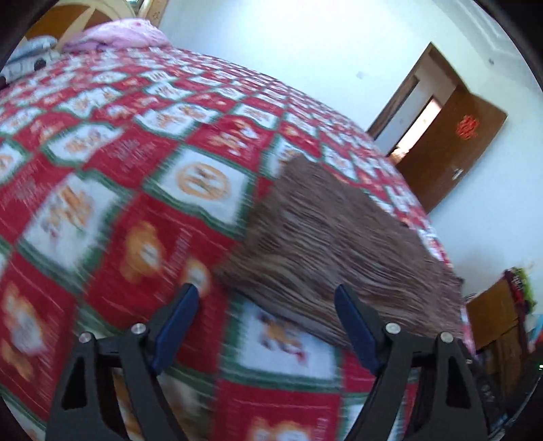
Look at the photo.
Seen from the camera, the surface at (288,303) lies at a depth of one hundred thirty-one millimetres.
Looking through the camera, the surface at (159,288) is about one hundred seven millimetres away.
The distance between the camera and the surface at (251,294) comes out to one hundred twenty-eight millimetres.
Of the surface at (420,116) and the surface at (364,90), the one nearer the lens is the surface at (364,90).
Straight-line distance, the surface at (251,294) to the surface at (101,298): ninety-three millimetres.
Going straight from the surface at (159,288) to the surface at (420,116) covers four thousand seven hundred sixty-three millimetres.
